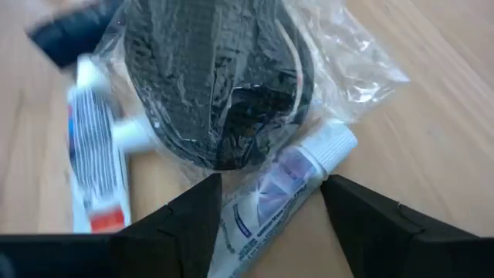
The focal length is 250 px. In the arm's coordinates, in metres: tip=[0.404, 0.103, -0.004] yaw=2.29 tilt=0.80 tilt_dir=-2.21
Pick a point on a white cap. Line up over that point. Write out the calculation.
White cap: at (328, 143)
Going straight down, the gripper lands at: (271, 182)
Offset right in the picture ≈ 0.023 m
Offset up in the picture ≈ 0.010 m
Picture right, in the arm's axes = (cos(yaw), sin(yaw)) = (cos(2.29), sin(2.29)) = (-0.659, 0.752)
Picture up, in the arm's axes = (-sin(yaw), cos(yaw)) = (-0.752, -0.659)
Move = offset right × picture right + offset up × picture up = 0.023 × (-0.659, 0.752) + 0.010 × (-0.752, -0.659) = (-0.023, 0.011) m
New position = tip + move = (0.404, 0.103) + (-0.023, 0.011) = (0.381, 0.114) m
Length of the move = √((-0.023)² + 0.011²) = 0.025 m
Lined up before the move (within 0.02 m)? 0.025 ≥ 0.02, so no
